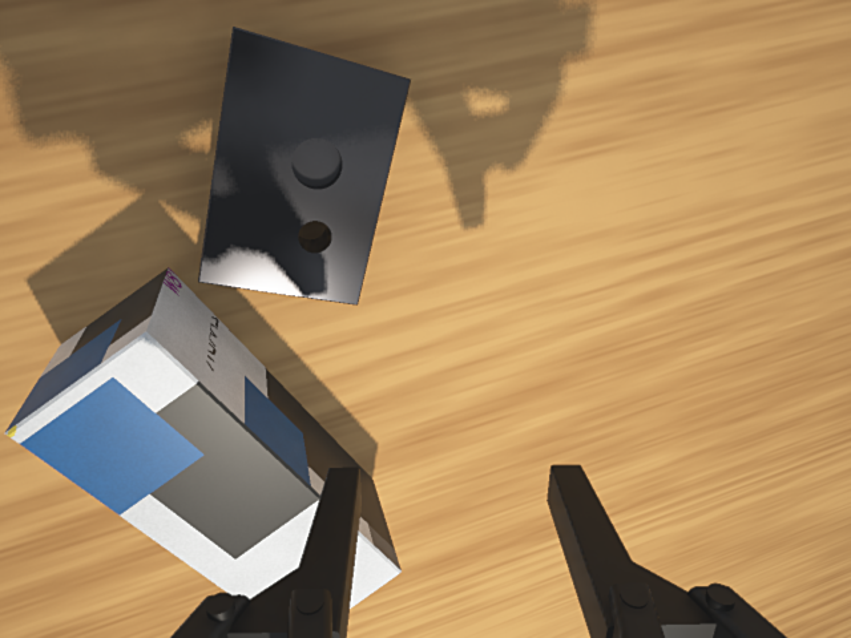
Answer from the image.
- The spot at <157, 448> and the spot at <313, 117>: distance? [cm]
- 10 cm
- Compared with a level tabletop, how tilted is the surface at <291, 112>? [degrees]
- 0 deg
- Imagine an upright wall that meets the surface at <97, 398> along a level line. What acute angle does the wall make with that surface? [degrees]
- 90 deg
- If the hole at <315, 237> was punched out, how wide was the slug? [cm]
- 1 cm
